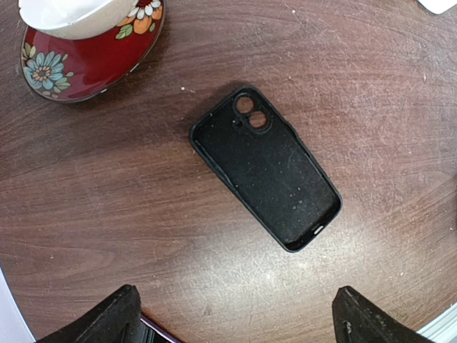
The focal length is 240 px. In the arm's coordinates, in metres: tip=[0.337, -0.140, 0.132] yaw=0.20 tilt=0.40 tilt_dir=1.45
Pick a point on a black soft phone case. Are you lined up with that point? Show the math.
Black soft phone case: pixel (265, 164)
Going straight down, the gripper lands at: (219, 231)
Offset right in the picture: about 0.041 m
Offset up in the picture: about 0.060 m
Picture right, in the arm's axes = (cos(yaw), sin(yaw)) = (cos(0.20), sin(0.20)) = (0.980, 0.199)
Picture up, in the arm's axes = (-sin(yaw), cos(yaw)) = (-0.199, 0.980)
Move = offset right * picture right + offset up * picture up = 0.041 * (0.980, 0.199) + 0.060 * (-0.199, 0.980) = (0.028, 0.067) m
Target = tip + move = (0.337, -0.140) + (0.028, 0.067) = (0.365, -0.073) m
Distance to move = sqrt(0.028^2 + 0.067^2) = 0.073 m
Lined up (within 0.02 m)? 0.073 >= 0.02, so no
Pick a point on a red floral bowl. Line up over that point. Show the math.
Red floral bowl: pixel (66, 71)
Going straight down, the gripper lands at: (219, 231)
Offset right in the picture: about -0.150 m
Offset up in the picture: about 0.152 m
Picture right, in the arm's axes = (cos(yaw), sin(yaw)) = (cos(0.20), sin(0.20)) = (0.980, 0.199)
Picture up, in the arm's axes = (-sin(yaw), cos(yaw)) = (-0.199, 0.980)
Move = offset right * picture right + offset up * picture up = -0.150 * (0.980, 0.199) + 0.152 * (-0.199, 0.980) = (-0.177, 0.119) m
Target = tip + move = (0.337, -0.140) + (-0.177, 0.119) = (0.160, -0.021) m
Distance to move = sqrt((-0.177)^2 + 0.119^2) = 0.213 m
Lined up before the move (within 0.02 m)? 0.213 >= 0.02, so no
